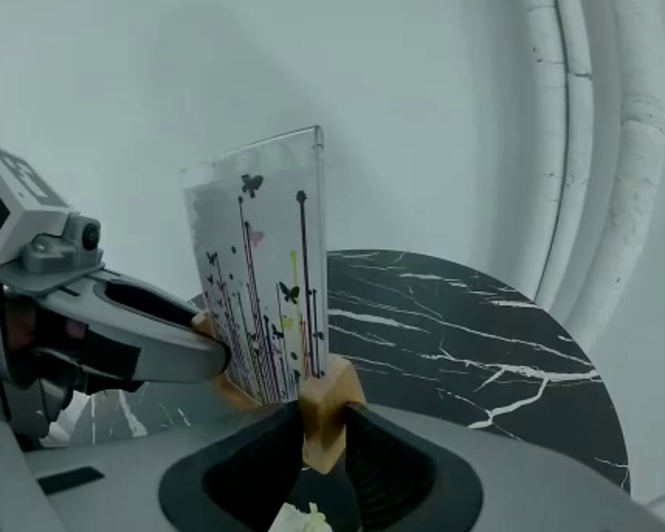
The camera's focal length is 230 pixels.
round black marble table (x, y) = (450, 328)
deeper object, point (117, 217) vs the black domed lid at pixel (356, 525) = not in view
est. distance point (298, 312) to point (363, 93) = 59.5 centimeters
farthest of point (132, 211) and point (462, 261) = point (462, 261)
